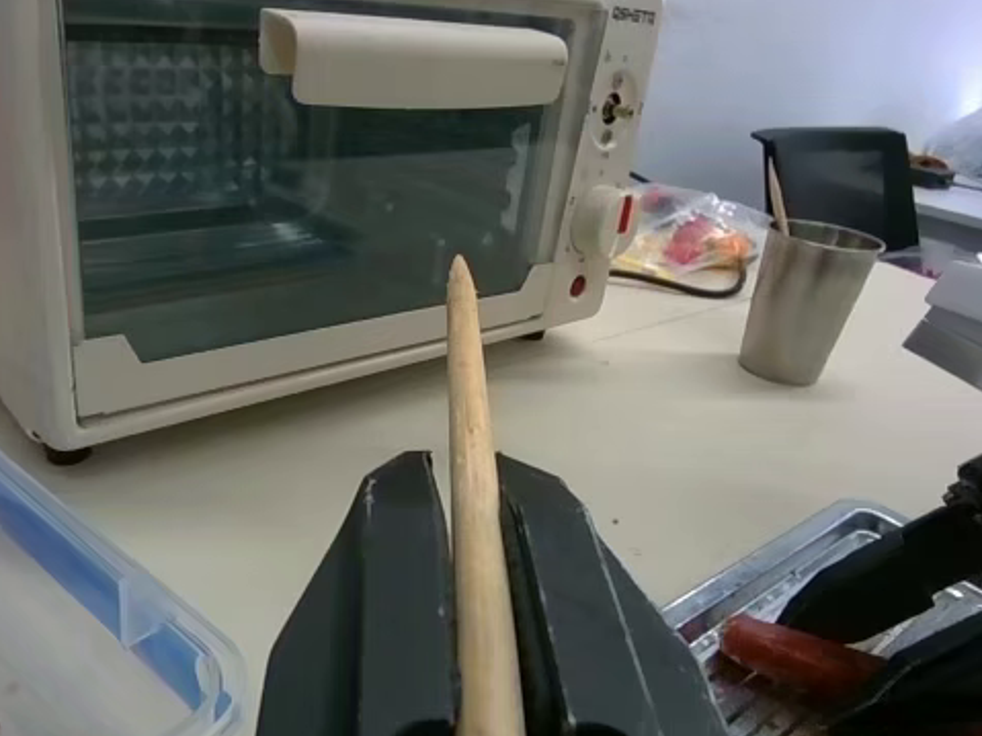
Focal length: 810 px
How wide is the cup from the gripper's point of view? [mm]
Answer:
54
What depth does the camera see the cup at? [mm]
Answer:
457
Measure longest side of the cup. [mm]
Answer:
104
